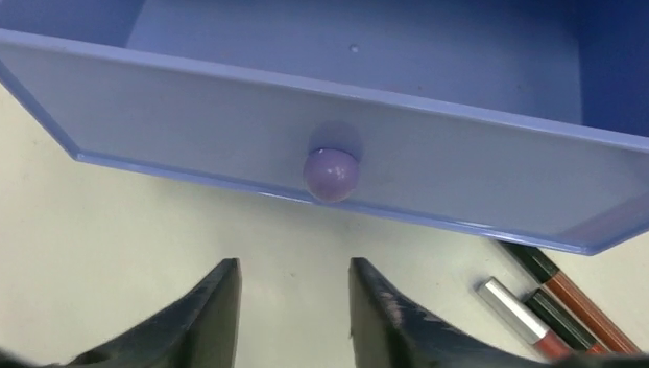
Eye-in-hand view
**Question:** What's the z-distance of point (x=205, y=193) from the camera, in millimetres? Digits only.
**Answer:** 277

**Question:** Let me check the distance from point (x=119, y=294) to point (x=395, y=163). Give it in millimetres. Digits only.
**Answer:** 185

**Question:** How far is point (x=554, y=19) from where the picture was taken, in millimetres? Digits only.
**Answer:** 228

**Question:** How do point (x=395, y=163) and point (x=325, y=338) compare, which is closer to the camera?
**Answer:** point (x=395, y=163)

